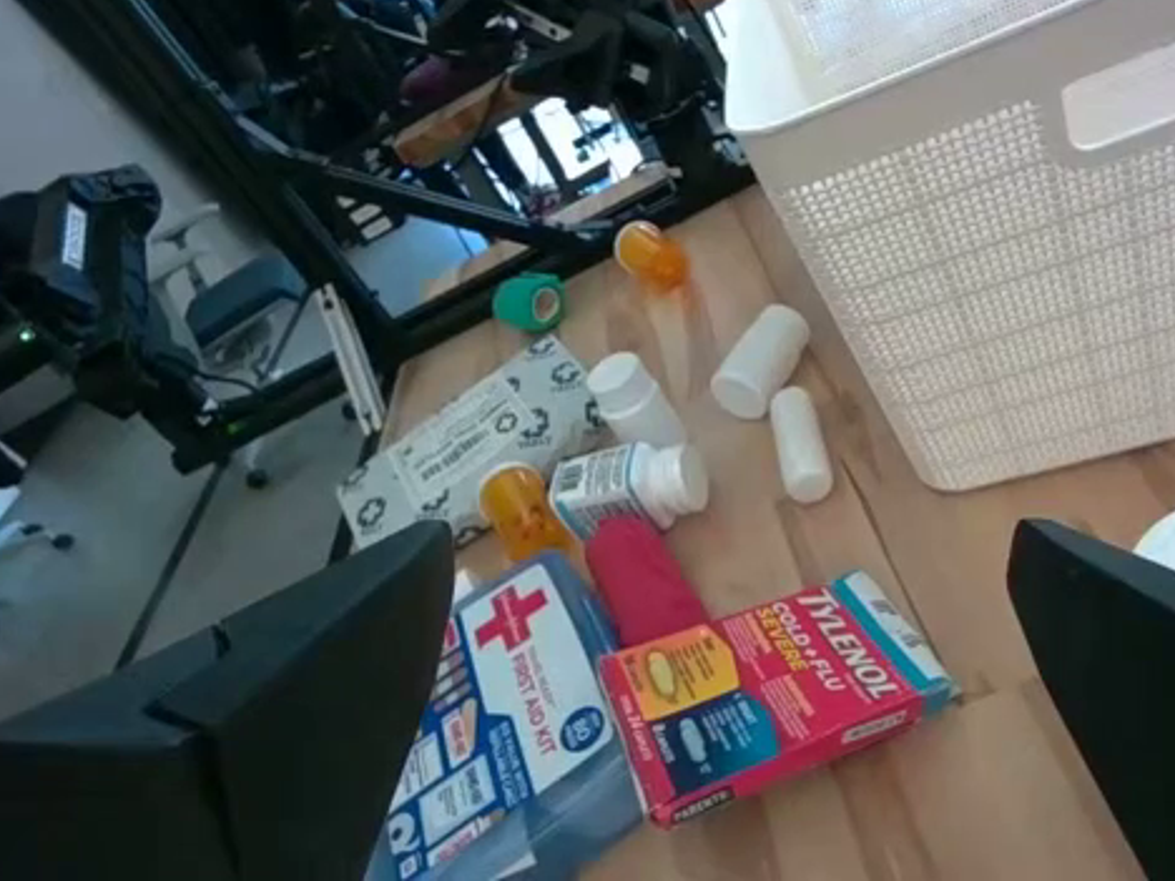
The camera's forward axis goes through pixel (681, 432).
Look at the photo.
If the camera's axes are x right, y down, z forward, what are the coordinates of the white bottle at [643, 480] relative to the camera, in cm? (-1.9, 2.9, 45.3)
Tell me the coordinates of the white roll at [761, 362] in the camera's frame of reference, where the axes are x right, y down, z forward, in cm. (5.2, -4.0, 50.5)
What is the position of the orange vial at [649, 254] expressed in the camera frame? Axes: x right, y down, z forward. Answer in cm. (-2.4, -14.3, 67.9)
